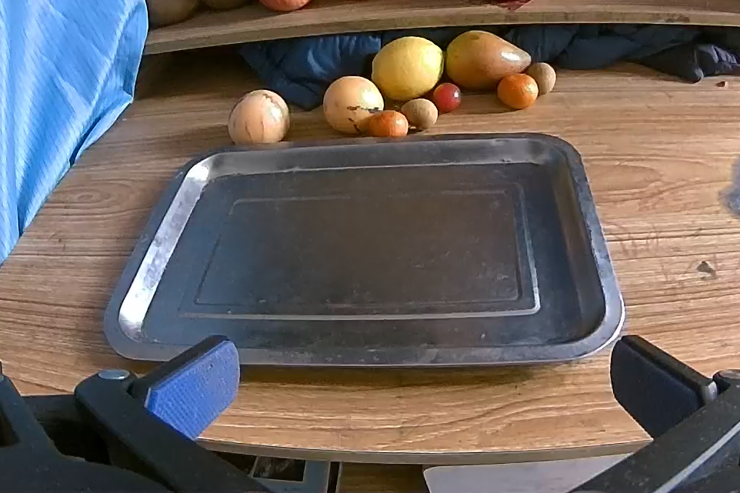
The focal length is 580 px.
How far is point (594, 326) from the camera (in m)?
0.284
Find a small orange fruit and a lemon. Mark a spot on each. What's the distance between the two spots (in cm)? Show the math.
Small orange fruit: pixel (518, 90), depth ≈ 46.1 cm
Lemon: pixel (407, 69), depth ≈ 46.6 cm
Offset across the image ≈ 9.2 cm
Depth offset = 46.6 - 46.1 = 0.5 cm
Distance = √(offset across the image² + depth offset²) = √(9.2² + 0.5²) = 9.2 cm
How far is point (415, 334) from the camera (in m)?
0.304
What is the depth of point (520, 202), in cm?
38.0
